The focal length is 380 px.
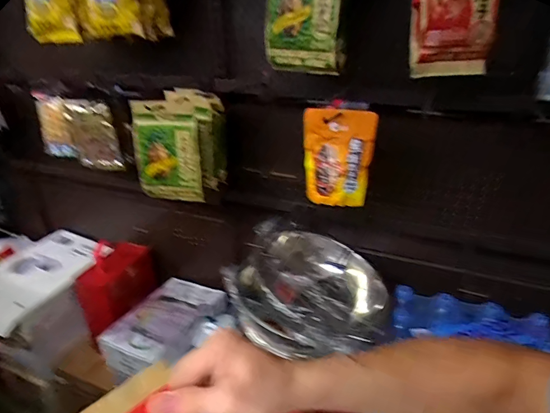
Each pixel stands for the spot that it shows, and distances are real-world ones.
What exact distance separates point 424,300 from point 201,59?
89.0 cm

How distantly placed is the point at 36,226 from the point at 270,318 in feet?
4.451

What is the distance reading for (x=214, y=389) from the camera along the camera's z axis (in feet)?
0.988

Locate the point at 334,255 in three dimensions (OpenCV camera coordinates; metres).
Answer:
(0.169, 0.139, 1.073)

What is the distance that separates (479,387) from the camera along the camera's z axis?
1.097ft

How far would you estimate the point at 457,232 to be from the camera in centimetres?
95.9

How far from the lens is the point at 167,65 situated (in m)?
1.086

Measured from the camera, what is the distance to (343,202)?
2.730 ft

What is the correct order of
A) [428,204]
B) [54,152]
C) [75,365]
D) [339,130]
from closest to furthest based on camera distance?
1. [339,130]
2. [428,204]
3. [54,152]
4. [75,365]

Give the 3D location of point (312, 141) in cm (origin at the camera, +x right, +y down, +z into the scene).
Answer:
(8.1, -14.0, 81.8)

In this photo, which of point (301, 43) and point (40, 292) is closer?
point (301, 43)

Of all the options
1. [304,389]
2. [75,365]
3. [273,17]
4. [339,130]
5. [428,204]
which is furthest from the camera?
[75,365]

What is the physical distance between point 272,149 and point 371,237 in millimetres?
401

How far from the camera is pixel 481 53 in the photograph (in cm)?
71.3

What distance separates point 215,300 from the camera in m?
1.345

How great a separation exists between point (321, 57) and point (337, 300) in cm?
53.9

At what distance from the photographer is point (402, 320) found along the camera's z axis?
3.038 ft

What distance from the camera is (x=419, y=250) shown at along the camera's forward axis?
1074 mm

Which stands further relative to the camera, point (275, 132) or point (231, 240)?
point (231, 240)

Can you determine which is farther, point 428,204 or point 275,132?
point 275,132

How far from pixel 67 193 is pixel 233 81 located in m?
0.916

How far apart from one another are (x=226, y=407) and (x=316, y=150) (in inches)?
24.28

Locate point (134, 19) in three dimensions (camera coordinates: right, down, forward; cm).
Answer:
(-31.3, -41.6, 85.4)
